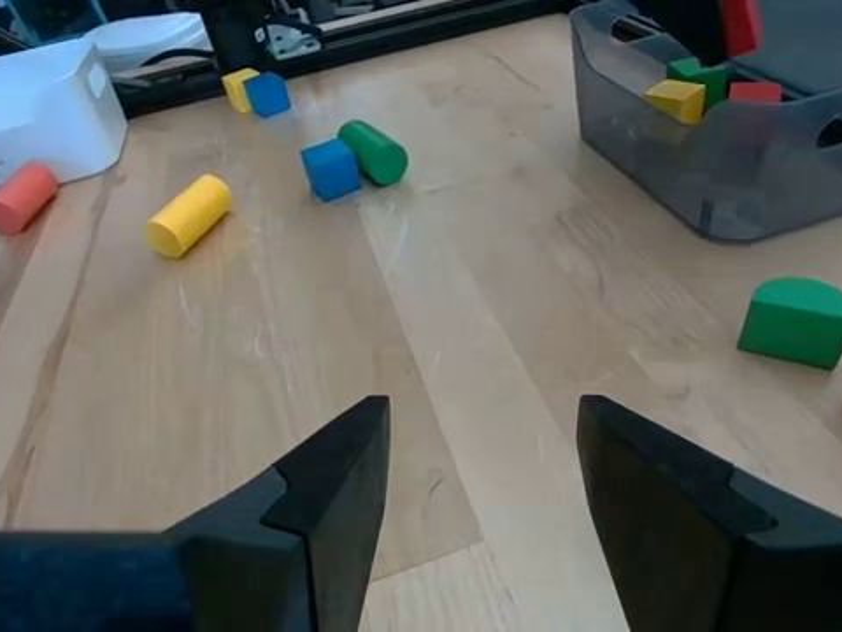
For a two-finger grasp, how wide is the blue cube @ (328, 157)?
[a] 0.034 m [b] 0.129 m [c] 0.083 m [d] 0.053 m
Answer: [a] 0.034 m
How long would a straight line from the green block @ (804, 315) to the blue cube @ (328, 157) be?
[a] 0.605 m [b] 0.862 m [c] 0.424 m [d] 0.297 m
Answer: [d] 0.297 m
Work out whether the green block @ (804, 315) or the green cylinder is the more distant one.
[a] the green cylinder [b] the green block
Answer: [a] the green cylinder
